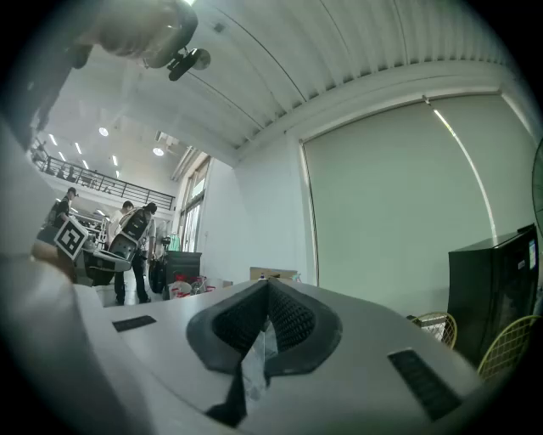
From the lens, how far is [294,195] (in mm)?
1230

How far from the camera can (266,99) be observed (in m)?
1.271

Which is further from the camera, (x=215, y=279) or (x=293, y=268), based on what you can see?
(x=215, y=279)

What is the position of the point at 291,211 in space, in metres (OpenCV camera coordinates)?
(0.204, -0.029, 1.250)

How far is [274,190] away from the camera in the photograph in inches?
57.46

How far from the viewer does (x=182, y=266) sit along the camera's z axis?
1.566 m

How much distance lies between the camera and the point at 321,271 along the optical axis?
3.649 feet

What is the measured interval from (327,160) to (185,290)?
229.8 cm

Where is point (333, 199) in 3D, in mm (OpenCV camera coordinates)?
(602, -151, 1171)

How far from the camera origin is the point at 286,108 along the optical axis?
53.54 inches

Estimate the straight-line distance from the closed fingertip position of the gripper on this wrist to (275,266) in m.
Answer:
1.232

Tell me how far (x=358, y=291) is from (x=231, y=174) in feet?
8.013

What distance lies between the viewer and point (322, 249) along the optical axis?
1149 millimetres

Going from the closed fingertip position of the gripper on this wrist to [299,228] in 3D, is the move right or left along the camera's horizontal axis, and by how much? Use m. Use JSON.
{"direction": "right", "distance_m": 0.260}

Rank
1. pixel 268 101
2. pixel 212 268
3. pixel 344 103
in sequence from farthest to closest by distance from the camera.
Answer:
pixel 212 268, pixel 268 101, pixel 344 103

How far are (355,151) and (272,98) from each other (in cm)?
115.5

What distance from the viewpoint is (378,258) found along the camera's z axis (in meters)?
0.816

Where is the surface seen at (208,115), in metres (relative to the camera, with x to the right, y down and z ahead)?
(-0.847, -1.346, 1.407)

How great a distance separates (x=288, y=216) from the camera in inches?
50.01

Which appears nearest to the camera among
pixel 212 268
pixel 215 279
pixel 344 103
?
pixel 344 103

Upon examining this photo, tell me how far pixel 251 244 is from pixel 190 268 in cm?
104.4

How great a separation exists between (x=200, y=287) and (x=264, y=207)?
1.359 meters

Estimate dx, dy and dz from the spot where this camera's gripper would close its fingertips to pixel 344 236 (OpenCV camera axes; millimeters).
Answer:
(660, 138, 931)

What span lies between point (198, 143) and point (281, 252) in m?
1.873

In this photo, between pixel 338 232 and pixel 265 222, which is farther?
pixel 265 222

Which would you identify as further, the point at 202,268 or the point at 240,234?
the point at 202,268

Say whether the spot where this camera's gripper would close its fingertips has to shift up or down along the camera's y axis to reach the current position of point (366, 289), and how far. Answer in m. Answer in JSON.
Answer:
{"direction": "down", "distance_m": 0.548}
